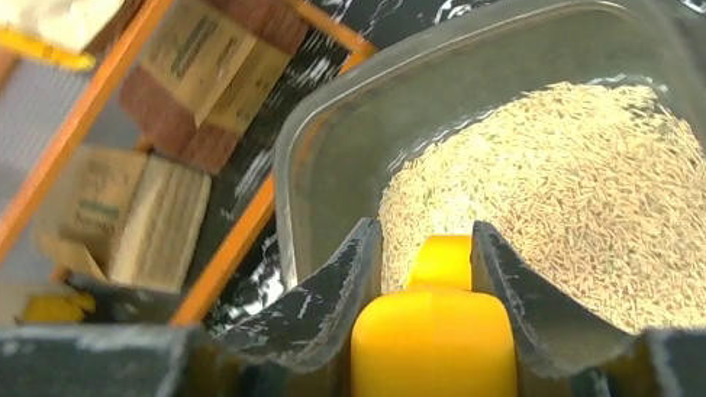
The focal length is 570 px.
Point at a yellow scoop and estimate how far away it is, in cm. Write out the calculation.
Pixel: (434, 354)
Endpoints: (351, 352), (513, 352)
Size in pixels = 513 - 351 = 162 px
Actual size ≈ 2.2 cm
Depth = focal length * actual size / size in pixels = 570 * 2.2 / 162 = 7.7 cm
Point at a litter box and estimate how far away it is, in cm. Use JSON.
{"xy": [584, 28], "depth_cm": 28.2}
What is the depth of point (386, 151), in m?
0.392
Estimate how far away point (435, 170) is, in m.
0.385
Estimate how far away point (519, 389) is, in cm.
6.8
